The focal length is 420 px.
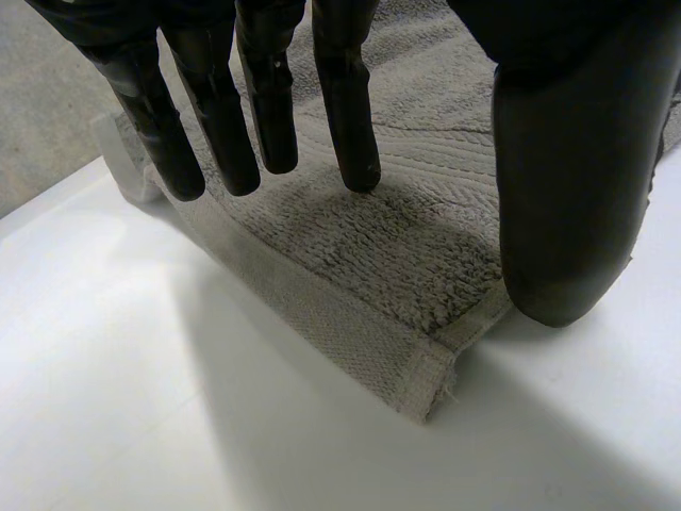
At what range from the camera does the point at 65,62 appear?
0.51 meters

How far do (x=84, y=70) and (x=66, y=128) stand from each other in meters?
0.08

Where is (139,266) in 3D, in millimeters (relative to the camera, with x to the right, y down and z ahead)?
(-115, 4, 237)

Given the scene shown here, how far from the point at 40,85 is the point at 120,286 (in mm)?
436

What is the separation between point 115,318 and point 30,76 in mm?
463

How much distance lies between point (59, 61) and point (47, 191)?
16.2 centimetres

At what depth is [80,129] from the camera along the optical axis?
543 millimetres

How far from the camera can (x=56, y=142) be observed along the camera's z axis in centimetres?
53.6

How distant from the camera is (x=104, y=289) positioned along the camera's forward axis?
23.3 cm

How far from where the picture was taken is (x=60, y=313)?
0.23 m

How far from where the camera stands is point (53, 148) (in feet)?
1.76

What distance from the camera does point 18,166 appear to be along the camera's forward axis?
52.7cm

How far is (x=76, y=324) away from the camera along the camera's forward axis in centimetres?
21.8

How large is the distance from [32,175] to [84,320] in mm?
440

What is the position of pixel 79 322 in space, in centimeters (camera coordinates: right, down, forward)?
(-13.8, 3.3, 21.9)

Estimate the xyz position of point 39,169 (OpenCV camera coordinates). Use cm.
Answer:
(-39.3, -11.6, 53.9)

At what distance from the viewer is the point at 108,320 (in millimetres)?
212
